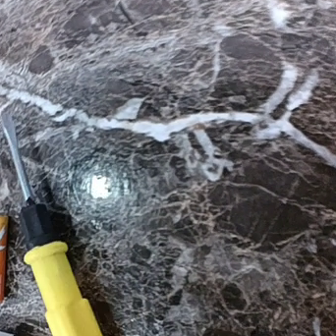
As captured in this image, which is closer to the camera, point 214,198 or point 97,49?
point 214,198

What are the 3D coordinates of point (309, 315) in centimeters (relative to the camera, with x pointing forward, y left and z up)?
(10.6, -5.2, -5.2)

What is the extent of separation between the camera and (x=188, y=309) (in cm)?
11.9

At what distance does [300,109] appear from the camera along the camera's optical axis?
117 millimetres

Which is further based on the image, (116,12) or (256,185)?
(116,12)

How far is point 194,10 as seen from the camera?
5.31 inches

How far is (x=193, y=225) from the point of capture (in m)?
0.123

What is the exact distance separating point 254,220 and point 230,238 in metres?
0.011

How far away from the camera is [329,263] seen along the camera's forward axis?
0.107 metres

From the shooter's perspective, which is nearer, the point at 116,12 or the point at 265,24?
the point at 265,24

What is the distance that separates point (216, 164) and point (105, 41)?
0.250ft

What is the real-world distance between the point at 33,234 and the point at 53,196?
2.0 cm

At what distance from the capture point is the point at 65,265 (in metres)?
0.127

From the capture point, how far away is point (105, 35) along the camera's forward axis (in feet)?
0.480

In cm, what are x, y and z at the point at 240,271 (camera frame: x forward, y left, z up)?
(11.6, -2.6, -3.7)

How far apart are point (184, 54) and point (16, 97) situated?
0.289 feet

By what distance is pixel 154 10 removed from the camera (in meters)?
0.141
